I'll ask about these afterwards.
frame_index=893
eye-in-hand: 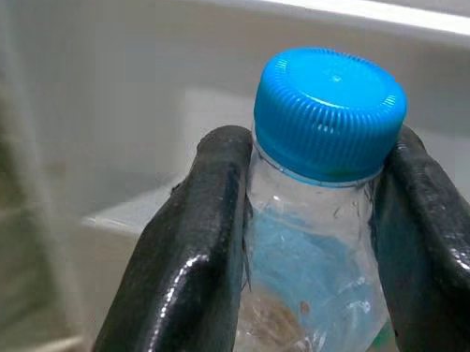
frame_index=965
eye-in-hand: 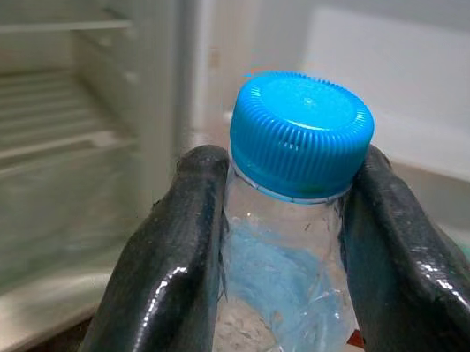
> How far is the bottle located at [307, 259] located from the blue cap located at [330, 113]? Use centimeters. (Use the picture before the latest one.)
4.0 centimeters.
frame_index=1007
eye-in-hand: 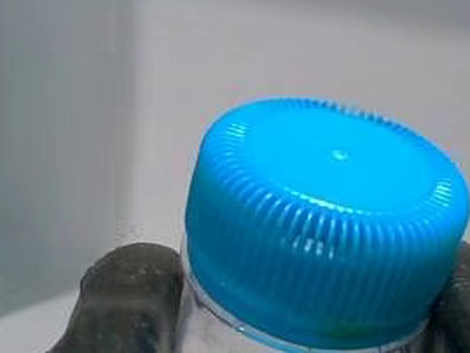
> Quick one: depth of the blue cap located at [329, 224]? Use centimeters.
6.8 centimeters.
